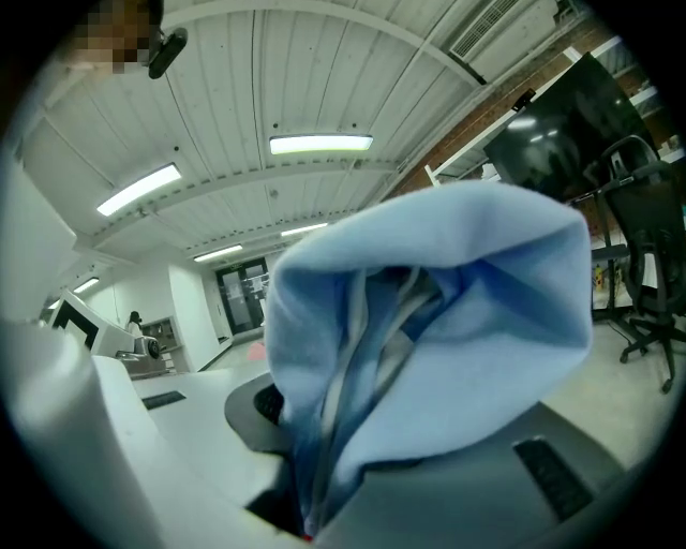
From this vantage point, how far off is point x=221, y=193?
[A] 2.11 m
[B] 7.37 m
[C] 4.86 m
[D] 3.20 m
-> A
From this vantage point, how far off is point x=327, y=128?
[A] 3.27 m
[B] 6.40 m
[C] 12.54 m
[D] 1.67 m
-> D
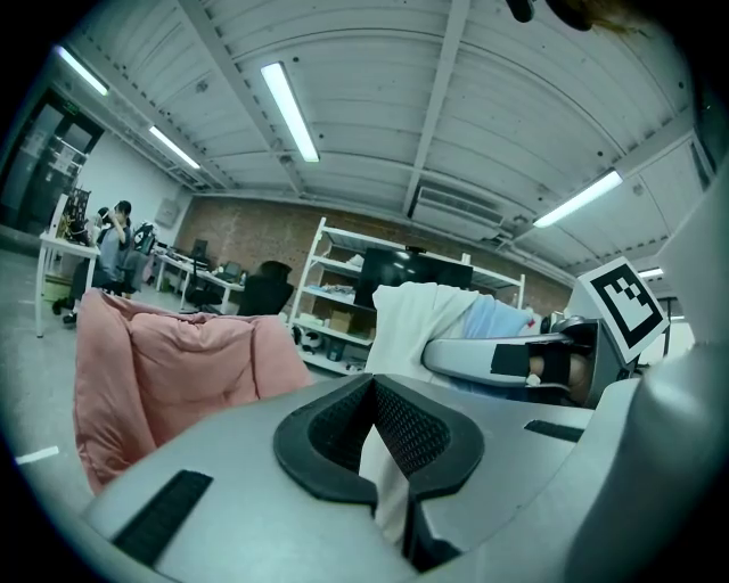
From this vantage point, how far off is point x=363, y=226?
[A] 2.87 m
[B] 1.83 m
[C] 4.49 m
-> A
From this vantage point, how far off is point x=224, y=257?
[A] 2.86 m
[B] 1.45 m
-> A
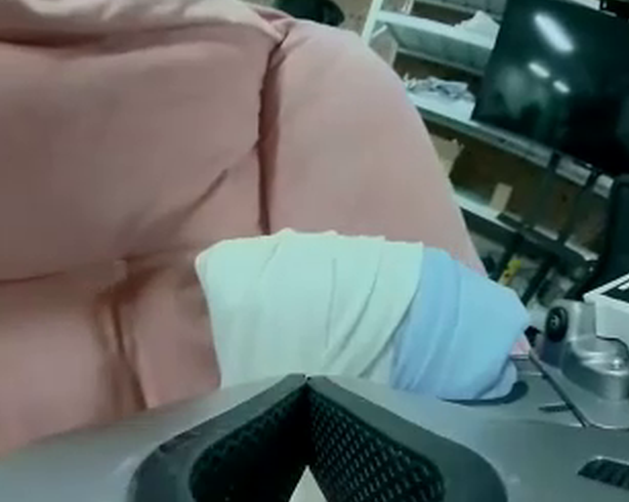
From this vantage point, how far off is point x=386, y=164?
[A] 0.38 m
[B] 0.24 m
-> B
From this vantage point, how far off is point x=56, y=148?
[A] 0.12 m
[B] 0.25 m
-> A
